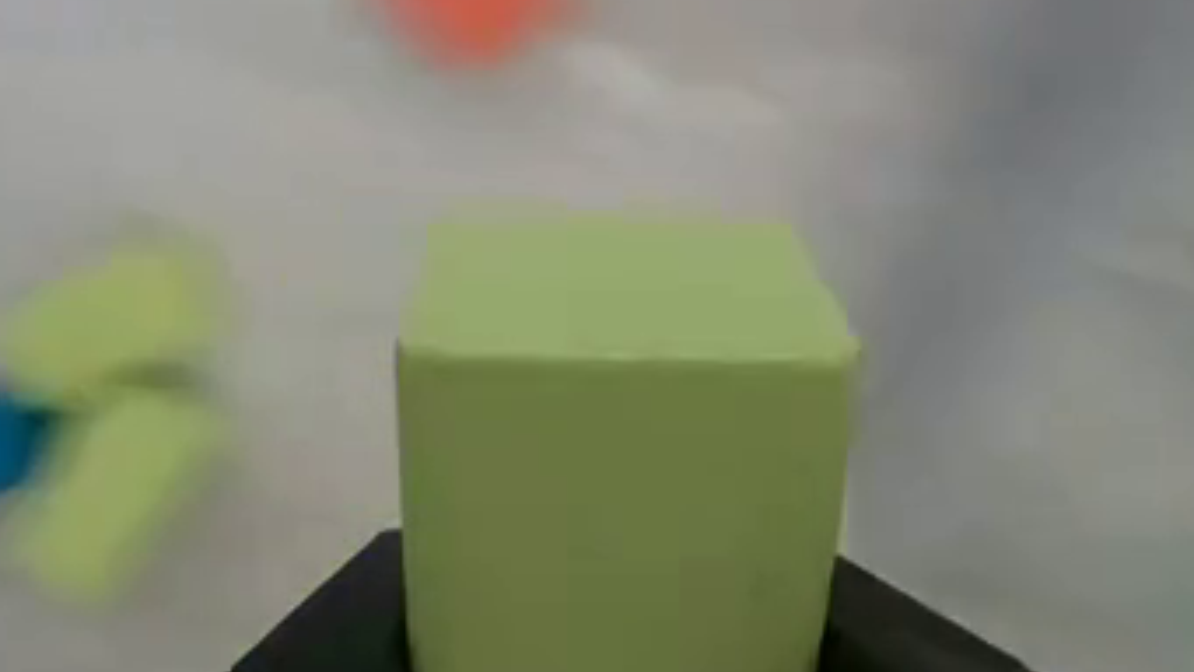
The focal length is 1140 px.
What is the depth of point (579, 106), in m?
0.268
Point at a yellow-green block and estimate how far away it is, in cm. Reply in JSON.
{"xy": [134, 446], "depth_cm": 30.5}
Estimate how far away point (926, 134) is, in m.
0.256
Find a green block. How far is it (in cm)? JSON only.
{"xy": [632, 351], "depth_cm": 7.4}
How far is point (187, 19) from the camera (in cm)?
27.6
